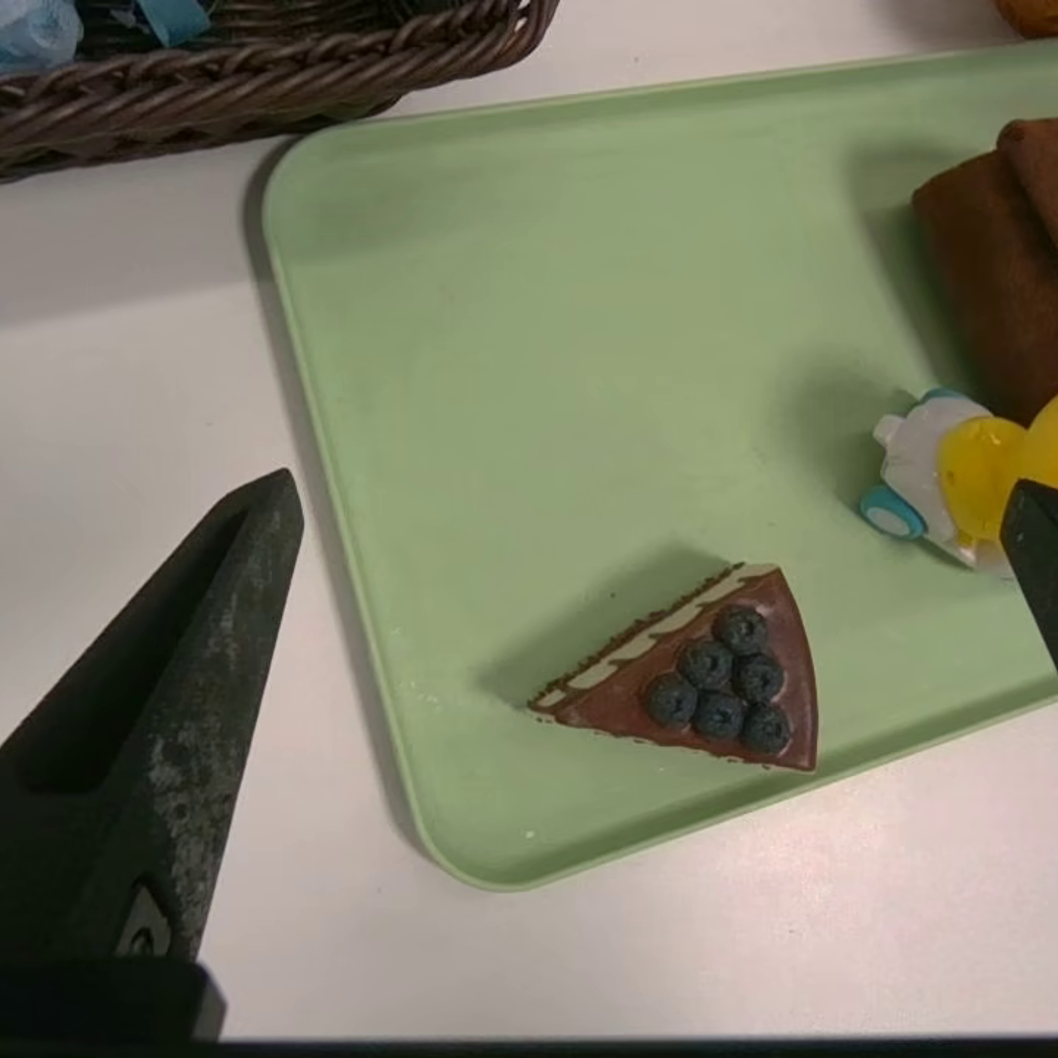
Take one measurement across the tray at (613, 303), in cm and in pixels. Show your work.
Real size ≈ 27.3 cm
Opposite edges: (687, 86), (865, 768)
Apparent size = √((865 − 687)² + (768 − 86)²) = 705 px
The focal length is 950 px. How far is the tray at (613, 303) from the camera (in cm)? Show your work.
Depth = focal length × real size / apparent size = 950 × 27.3 / 705 = 36.8 cm
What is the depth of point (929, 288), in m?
0.391
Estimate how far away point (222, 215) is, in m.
0.329
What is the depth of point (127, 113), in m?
0.231
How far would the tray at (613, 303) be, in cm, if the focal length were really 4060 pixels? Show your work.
Depth = focal length × real size / apparent size = 4060 × 27.3 / 705 = 157.2 cm
